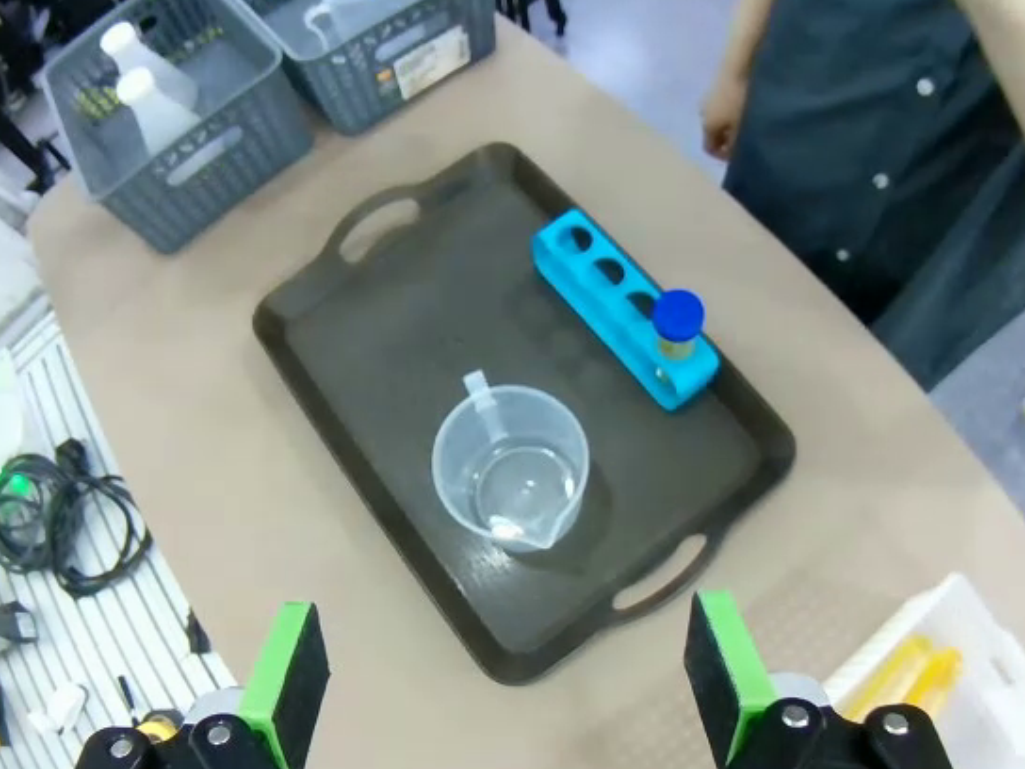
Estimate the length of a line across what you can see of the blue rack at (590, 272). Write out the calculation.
Physical size ≈ 17.4 cm
Edges: (549, 226), (700, 391)
Apparent size = √((700 − 549)² + (391 − 226)²) = 224 px
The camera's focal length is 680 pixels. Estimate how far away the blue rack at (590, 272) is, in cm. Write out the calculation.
Distance = focal length × physical size ÷ apparent size = 680 × 17.4 ÷ 224 = 52.8 cm
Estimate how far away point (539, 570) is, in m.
0.50
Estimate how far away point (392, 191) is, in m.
0.58
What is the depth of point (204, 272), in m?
0.63
